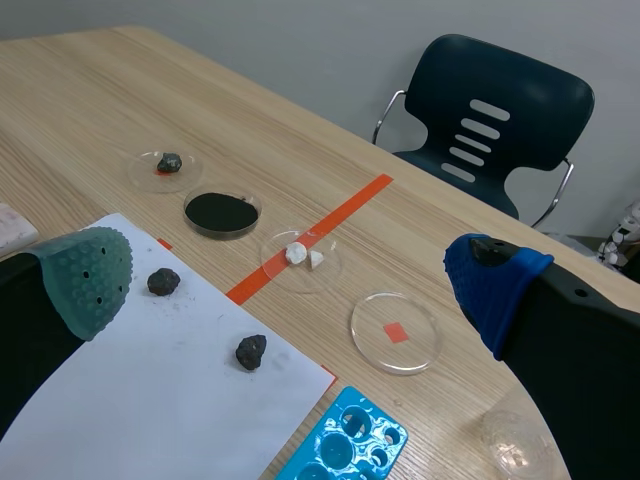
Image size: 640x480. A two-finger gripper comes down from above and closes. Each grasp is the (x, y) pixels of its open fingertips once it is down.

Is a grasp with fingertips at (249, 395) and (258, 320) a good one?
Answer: Yes

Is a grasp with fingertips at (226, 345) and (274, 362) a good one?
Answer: Yes

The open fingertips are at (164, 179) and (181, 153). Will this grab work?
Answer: Yes

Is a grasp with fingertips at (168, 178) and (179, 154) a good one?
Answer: Yes

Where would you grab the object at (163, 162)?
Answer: [[149, 166], [189, 164]]

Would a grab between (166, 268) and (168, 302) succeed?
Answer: Yes

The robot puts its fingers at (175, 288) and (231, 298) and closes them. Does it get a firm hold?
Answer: No

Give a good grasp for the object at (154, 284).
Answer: [[132, 283], [194, 285]]

